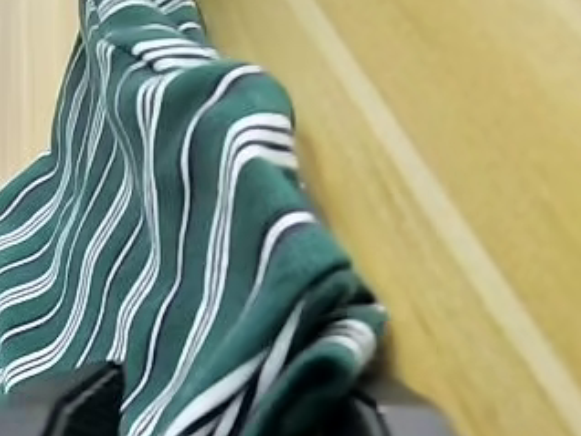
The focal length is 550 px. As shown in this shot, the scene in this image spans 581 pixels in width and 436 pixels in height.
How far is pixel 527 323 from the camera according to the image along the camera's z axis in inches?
3.25

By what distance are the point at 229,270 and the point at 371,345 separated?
0.030 metres

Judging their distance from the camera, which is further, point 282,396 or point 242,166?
point 242,166

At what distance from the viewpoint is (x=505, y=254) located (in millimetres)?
88

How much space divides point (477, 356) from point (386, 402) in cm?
1.7

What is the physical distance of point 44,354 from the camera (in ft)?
0.564

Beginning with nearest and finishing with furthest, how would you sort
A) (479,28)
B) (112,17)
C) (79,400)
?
(79,400)
(479,28)
(112,17)

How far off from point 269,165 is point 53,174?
0.522ft

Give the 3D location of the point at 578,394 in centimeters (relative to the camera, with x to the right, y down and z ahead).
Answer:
(3.7, 2.3, 7.5)

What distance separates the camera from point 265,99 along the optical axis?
121 mm

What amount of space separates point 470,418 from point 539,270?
23 mm

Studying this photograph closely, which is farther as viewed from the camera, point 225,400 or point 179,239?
point 179,239

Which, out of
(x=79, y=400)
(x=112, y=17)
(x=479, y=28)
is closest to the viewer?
(x=79, y=400)

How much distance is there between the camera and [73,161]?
21.2 cm

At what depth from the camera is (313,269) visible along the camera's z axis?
0.286 ft

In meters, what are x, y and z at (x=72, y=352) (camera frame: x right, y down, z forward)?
(-0.068, 0.042, 0.161)

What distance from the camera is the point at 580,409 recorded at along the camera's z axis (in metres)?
0.074

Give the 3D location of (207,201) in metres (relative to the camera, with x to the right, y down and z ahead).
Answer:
(-0.017, -0.003, 0.113)

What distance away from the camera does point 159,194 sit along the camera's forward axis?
130 mm

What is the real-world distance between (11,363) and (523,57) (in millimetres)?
177

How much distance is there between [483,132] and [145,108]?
75mm

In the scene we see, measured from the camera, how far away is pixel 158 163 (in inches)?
5.09
